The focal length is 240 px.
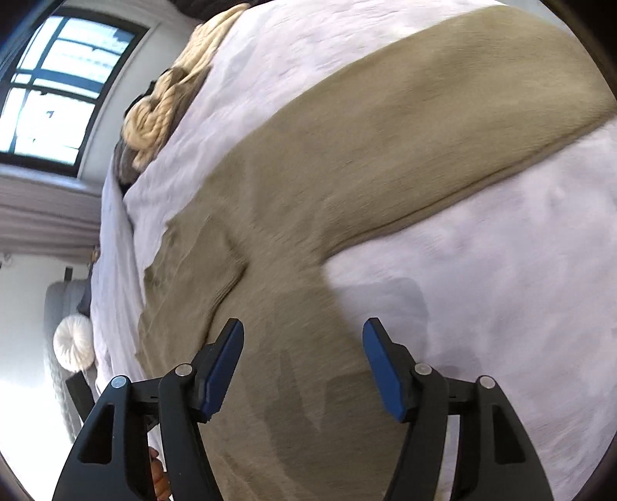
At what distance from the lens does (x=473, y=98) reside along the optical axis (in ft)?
0.264

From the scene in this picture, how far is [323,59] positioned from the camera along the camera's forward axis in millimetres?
148

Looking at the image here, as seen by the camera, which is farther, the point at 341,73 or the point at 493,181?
the point at 341,73

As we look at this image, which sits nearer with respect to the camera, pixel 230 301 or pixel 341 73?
pixel 341 73

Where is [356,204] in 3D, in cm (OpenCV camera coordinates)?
(3.1, -3.4, 13.5)

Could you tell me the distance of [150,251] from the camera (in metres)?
0.400

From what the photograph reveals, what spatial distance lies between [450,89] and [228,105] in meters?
0.268

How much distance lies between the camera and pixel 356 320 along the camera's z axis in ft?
0.441

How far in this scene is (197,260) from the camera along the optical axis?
0.903 feet

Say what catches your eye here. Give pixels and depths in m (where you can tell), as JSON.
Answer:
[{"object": "round white pleated pillow", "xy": [73, 343]}, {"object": "cream chunky knotted cushion", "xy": [166, 104], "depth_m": 0.378}]

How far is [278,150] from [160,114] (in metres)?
0.440

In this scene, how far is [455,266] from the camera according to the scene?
3.69 inches

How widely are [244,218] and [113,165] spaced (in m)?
0.824

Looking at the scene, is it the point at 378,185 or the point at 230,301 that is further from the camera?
the point at 230,301

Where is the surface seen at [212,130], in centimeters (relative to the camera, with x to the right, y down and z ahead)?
(-12.3, -18.0, 26.9)

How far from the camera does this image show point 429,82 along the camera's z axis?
0.317ft

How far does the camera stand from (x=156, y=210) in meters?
0.374

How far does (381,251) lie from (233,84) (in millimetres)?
301
